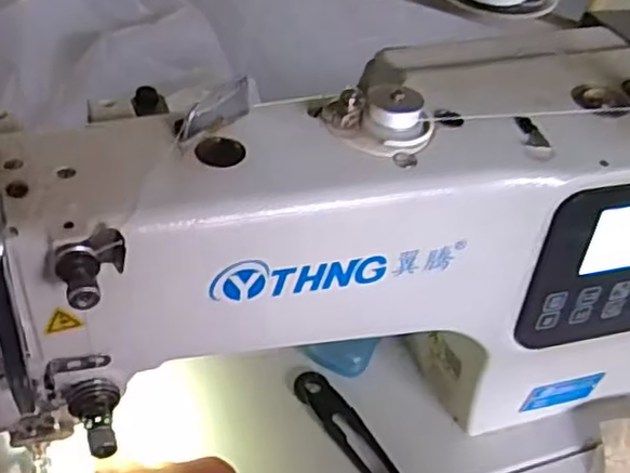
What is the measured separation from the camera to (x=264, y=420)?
0.488 meters

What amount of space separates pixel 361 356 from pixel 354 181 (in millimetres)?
222

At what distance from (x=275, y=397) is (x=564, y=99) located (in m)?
0.267

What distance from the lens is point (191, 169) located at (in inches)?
11.76

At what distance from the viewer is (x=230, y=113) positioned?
33.0 cm

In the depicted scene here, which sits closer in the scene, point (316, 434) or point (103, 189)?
point (103, 189)

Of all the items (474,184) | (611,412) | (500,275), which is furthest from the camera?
(611,412)

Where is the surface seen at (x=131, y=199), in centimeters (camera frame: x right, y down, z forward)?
(-7.3, -1.4, 28.3)

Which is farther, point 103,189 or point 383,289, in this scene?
point 383,289

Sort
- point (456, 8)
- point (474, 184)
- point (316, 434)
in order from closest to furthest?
point (474, 184), point (316, 434), point (456, 8)

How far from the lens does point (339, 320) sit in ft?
1.163

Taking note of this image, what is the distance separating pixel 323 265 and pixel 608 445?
0.927 feet

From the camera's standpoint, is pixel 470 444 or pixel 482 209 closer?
pixel 482 209

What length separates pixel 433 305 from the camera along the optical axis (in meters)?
0.369

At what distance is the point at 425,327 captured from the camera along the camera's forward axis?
37.9 centimetres

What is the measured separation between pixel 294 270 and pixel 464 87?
14.3cm

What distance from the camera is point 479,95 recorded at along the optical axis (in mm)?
381

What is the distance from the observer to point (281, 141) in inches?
12.77

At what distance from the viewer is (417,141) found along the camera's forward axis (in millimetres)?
337

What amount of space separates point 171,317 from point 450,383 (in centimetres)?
23.7

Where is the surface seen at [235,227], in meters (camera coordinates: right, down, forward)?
(-0.034, -0.003, 0.297)

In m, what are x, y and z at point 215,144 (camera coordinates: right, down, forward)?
(-0.044, -0.040, 0.315)

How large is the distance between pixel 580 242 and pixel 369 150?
122 millimetres
